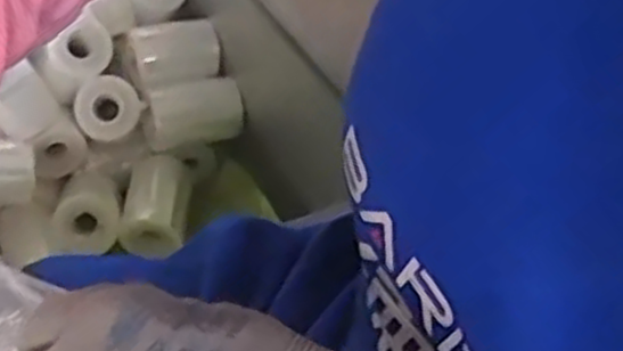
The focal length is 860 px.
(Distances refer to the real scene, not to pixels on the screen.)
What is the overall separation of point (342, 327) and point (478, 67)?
8.57 inches

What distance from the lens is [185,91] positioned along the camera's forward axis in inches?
37.93

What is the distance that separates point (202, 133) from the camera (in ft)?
3.170

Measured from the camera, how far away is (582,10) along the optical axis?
19.1cm

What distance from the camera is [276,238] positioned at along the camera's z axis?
0.449m

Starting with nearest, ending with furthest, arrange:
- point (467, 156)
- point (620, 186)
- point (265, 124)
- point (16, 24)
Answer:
point (620, 186)
point (467, 156)
point (16, 24)
point (265, 124)

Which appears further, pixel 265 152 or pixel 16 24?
pixel 265 152

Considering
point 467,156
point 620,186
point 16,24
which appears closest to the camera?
point 620,186

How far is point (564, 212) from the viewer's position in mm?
195

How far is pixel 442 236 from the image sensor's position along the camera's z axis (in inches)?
9.28

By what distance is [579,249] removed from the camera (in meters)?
0.190

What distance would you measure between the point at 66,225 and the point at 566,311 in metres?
0.768

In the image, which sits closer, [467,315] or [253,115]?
[467,315]

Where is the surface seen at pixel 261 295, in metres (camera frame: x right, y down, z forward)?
(-0.025, 0.060, 0.432)

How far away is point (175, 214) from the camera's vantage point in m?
0.939

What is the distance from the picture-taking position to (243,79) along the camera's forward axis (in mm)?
957

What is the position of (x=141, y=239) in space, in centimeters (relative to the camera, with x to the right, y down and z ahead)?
(-18.3, 6.9, 91.7)

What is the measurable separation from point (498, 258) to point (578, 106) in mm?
43

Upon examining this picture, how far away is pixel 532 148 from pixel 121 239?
752 mm

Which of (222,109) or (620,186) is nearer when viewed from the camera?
(620,186)

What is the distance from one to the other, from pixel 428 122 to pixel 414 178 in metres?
0.016

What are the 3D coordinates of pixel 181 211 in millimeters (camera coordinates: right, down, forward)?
(-144, 39, 946)

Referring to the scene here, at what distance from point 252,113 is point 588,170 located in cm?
78.0
